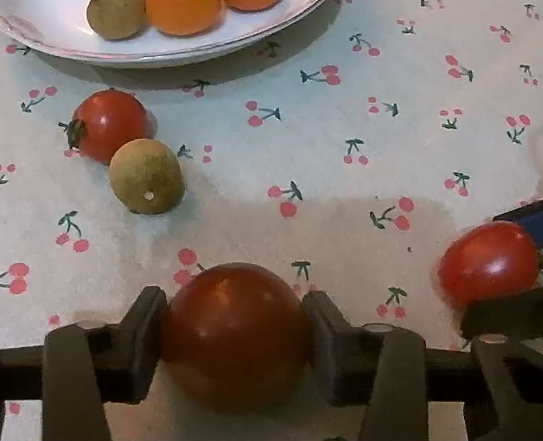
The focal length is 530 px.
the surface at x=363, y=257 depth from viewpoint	18.4 centimetres
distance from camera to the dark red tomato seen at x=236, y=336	13.0 centimetres
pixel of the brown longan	x=115, y=8
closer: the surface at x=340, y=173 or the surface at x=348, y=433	the surface at x=348, y=433
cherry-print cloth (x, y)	x=407, y=25
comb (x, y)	not in the image
